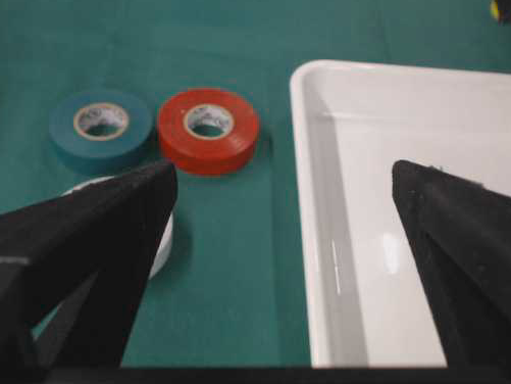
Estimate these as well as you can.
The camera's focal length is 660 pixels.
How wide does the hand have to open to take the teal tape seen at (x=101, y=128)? roughly 6.7cm
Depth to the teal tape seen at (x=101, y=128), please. roughly 47.2cm
